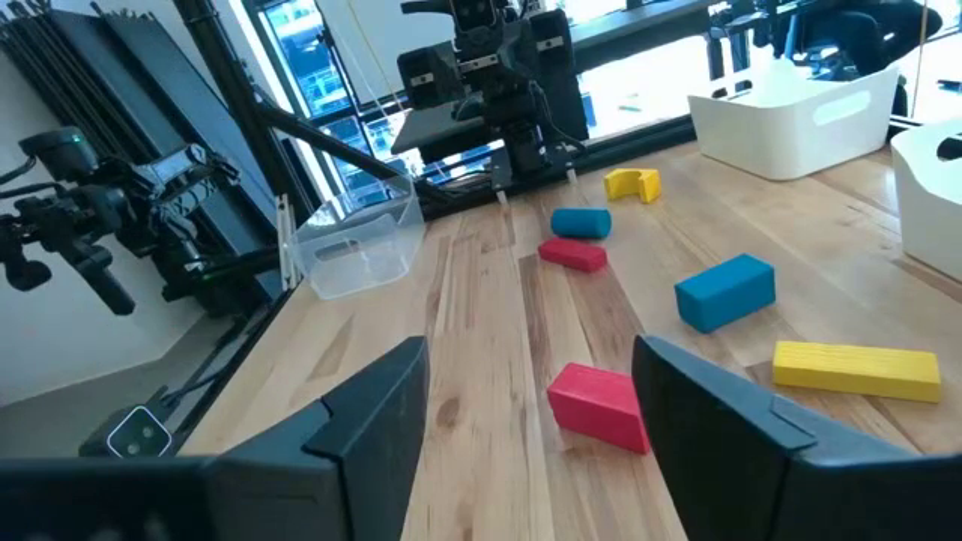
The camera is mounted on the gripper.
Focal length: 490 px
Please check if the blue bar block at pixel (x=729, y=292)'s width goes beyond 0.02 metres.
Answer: yes
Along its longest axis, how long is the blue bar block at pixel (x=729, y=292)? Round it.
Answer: Looks like 7 centimetres.
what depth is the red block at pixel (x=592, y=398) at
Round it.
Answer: It's roughly 28 centimetres from the lens.
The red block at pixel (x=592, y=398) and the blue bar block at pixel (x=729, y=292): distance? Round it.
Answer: About 13 centimetres apart.
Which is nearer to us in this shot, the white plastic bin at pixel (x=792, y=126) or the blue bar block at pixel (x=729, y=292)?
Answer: The closer one is the blue bar block.
